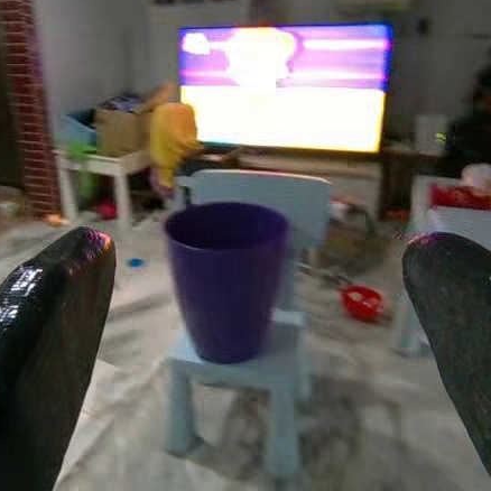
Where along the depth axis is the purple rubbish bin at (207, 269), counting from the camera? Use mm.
about 876 mm
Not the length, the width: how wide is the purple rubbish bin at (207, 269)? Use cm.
about 21.3 cm
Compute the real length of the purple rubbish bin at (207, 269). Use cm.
about 35.8 cm
